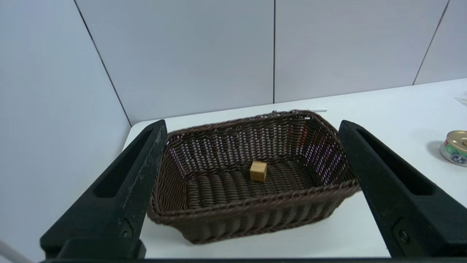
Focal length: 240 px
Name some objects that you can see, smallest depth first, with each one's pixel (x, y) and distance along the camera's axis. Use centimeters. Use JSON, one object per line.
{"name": "small wooden cube", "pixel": [258, 170], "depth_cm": 41.7}
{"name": "tin can", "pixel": [454, 148], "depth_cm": 41.8}
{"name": "brown wicker basket", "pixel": [274, 171], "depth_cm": 44.6}

